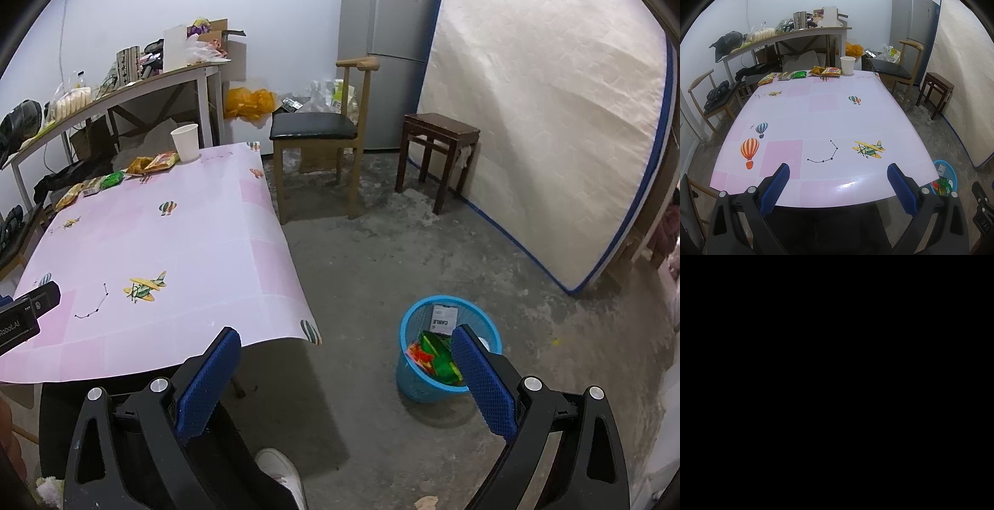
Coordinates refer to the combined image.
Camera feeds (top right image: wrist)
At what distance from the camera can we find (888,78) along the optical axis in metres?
0.791

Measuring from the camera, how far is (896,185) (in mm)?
85

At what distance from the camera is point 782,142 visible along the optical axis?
25.7 centimetres

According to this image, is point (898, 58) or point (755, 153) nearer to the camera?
point (755, 153)

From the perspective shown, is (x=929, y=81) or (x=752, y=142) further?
(x=929, y=81)

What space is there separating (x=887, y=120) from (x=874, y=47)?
1.980 meters

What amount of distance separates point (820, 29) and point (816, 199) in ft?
2.773

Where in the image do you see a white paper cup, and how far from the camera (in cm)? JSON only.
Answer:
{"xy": [847, 65], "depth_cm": 48.5}

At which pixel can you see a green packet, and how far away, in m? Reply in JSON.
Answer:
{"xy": [799, 75], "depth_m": 0.499}

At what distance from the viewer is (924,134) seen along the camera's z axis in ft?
2.880

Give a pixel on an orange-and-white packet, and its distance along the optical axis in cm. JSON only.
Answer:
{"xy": [831, 71], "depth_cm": 51.2}

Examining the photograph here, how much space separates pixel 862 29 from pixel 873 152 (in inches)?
81.99

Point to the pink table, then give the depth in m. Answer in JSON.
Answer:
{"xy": [817, 117], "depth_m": 0.313}

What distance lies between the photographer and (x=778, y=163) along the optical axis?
219mm

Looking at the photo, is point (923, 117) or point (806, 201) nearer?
point (806, 201)

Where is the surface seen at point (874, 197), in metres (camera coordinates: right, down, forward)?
(0.063, 0.110, 0.176)

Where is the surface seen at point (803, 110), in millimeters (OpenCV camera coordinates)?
(-97, -61, 335)

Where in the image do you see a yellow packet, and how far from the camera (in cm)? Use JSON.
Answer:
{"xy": [766, 78], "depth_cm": 48.2}

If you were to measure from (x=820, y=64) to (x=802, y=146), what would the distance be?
4.214 ft

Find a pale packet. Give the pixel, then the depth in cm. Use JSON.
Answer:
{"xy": [785, 75], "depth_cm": 49.0}

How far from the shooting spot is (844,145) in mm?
254

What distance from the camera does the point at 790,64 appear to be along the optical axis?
1032mm

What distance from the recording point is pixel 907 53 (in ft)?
3.849
